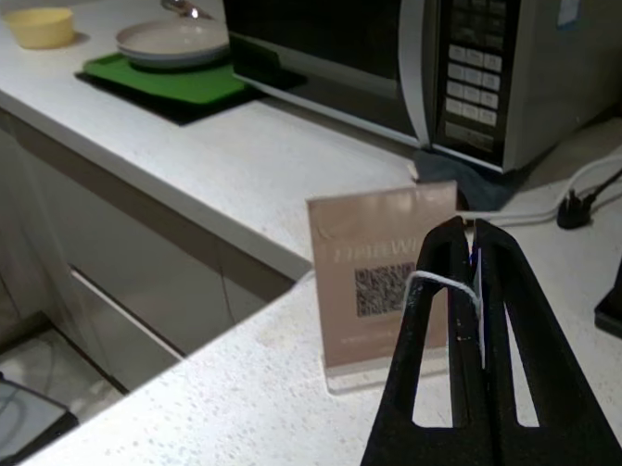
Distance of the surface at (534, 205) from the lens?
a: 650 mm
b: 943 mm
Answer: a
Can you see whether the surface at (588, 100) or the surface at (109, 154) is farther from the camera?
a: the surface at (109, 154)
b: the surface at (588, 100)
Answer: a
Find which of the surface at (423, 72) and the surface at (330, 234) lies farther from the camera.
a: the surface at (330, 234)
b: the surface at (423, 72)
Answer: b
Tell me: the surface at (510, 158) or the surface at (208, 16), which is nearer the camera?
a: the surface at (510, 158)
b: the surface at (208, 16)
Answer: a
Kindly provide the distance between the surface at (423, 72) and the surface at (510, 158).
a: 64 mm
b: 132 mm
Answer: b
Work out how far the surface at (208, 16) is from the surface at (588, 100).
a: 445 mm
b: 853 mm
Answer: b
